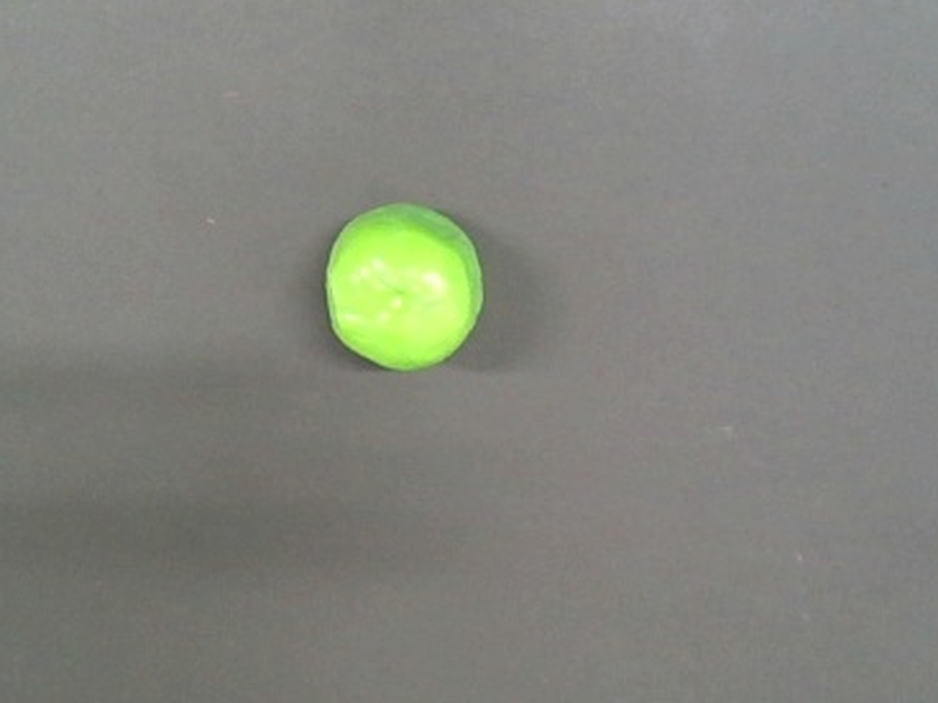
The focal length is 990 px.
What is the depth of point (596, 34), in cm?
46.9
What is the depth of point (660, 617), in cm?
55.2
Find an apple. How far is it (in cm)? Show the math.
Position in the image: (407, 285)
Edges: (405, 205), (405, 371)
Span in the image = 371 - 205 = 166 px
True span ≈ 7.7 cm
Depth = focal length × true span / span in the image = 990 × 7.7 / 166 = 45.9 cm
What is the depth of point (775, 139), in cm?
47.9
